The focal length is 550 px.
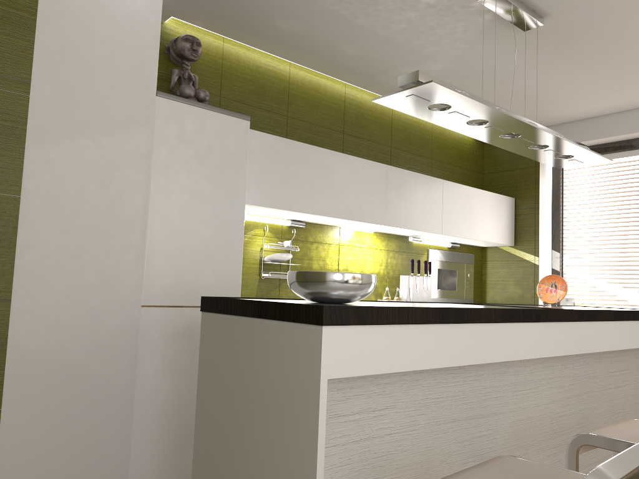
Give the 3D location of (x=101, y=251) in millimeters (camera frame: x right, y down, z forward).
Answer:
(-957, 53, 2429)

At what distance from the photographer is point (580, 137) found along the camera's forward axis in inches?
181

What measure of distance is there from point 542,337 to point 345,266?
1.94 m

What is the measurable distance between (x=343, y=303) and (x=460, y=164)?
3465 millimetres

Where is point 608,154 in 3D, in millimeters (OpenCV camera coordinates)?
(2396, -700, 4584)

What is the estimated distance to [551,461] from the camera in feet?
8.72

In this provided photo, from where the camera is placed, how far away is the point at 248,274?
11.4 ft

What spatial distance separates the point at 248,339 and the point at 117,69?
1.50 meters

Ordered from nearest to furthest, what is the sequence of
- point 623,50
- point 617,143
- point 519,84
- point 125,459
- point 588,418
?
1. point 125,459
2. point 588,418
3. point 623,50
4. point 519,84
5. point 617,143

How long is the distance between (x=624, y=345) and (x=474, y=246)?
239cm

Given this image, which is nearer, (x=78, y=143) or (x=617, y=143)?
(x=78, y=143)

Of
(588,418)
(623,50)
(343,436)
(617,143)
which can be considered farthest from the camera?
(617,143)

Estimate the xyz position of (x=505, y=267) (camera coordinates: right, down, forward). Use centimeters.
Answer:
(168, 26, 501)

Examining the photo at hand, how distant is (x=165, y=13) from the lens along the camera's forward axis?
3076mm

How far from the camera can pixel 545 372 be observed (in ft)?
8.71

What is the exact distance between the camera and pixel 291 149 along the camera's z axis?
3324 millimetres

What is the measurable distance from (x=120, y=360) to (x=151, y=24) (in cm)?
157

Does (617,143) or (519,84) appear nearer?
(519,84)

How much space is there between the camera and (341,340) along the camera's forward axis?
1513 millimetres

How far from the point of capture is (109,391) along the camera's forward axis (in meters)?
2.43

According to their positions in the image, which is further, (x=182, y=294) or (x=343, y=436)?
(x=182, y=294)

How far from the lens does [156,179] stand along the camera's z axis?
8.57 ft

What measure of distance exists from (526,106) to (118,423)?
3643mm
